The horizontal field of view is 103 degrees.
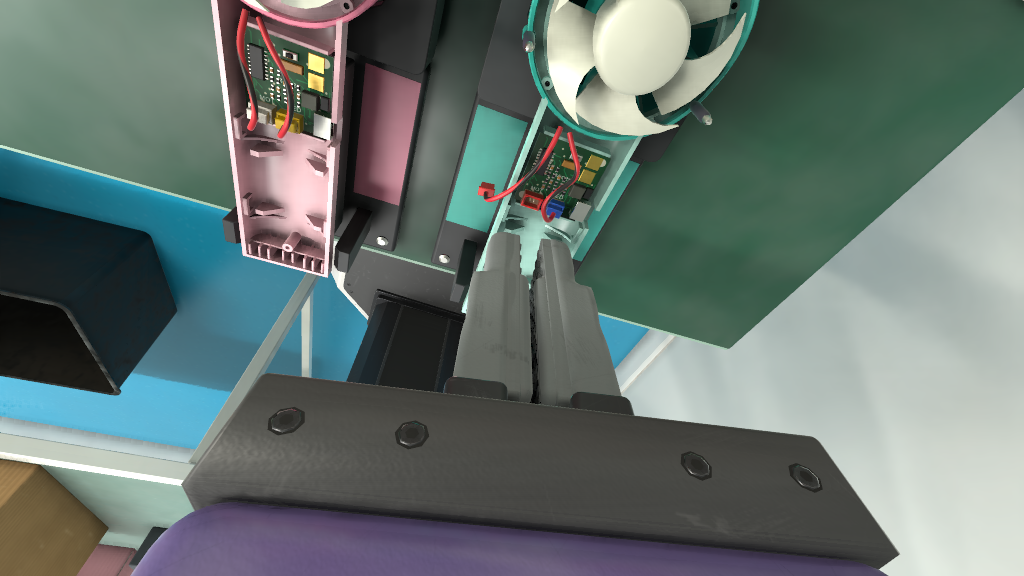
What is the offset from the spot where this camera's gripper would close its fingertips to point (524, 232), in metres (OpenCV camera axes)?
(0.001, -0.017, 0.027)

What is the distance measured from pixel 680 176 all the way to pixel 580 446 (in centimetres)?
17.1

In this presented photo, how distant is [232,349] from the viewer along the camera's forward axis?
1520mm

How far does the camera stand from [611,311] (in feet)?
0.854

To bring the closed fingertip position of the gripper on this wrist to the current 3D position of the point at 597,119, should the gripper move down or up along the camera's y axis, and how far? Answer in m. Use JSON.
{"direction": "up", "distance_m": 0.046}

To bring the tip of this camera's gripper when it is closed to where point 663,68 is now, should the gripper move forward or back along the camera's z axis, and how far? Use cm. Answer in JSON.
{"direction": "back", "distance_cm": 4.2}

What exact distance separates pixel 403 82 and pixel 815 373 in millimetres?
927

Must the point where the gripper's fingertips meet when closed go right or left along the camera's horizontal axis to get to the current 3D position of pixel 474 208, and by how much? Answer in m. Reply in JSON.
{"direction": "left", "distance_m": 0.023}

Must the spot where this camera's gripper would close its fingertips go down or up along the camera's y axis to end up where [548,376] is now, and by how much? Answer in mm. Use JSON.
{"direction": "down", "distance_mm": 26}

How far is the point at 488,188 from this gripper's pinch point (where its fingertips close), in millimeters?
34

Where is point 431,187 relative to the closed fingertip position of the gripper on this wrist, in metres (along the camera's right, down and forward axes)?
(-0.045, -0.043, 0.052)

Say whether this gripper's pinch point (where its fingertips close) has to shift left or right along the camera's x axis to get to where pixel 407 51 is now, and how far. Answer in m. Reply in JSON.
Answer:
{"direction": "left", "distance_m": 0.042}

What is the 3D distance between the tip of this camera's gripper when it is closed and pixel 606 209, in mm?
71

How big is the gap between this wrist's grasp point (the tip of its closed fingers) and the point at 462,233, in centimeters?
7.1

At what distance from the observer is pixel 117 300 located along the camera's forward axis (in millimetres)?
1093

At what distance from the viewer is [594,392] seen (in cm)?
8.5

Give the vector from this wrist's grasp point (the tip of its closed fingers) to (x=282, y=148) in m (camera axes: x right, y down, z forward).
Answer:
(-0.093, -0.047, 0.004)

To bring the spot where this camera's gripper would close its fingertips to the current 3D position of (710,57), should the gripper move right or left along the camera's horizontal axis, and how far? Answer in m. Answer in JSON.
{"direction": "right", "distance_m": 0.050}

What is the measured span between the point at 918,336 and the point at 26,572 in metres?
1.561

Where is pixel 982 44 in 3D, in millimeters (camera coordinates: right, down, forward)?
(180, -93, 156)
